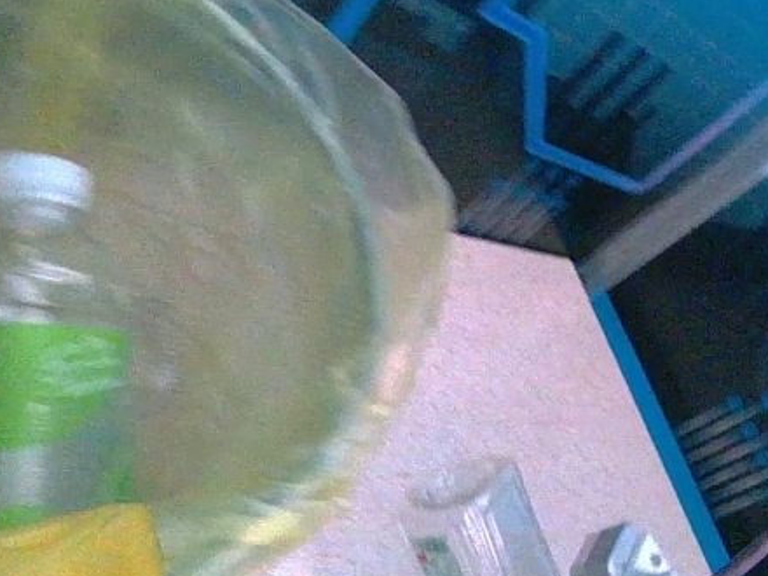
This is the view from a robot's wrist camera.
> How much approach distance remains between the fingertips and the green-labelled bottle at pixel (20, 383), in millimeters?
111 millimeters forward.
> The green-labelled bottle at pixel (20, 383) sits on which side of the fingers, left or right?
From what I can see, left.
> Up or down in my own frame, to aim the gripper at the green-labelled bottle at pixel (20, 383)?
The gripper should go down.
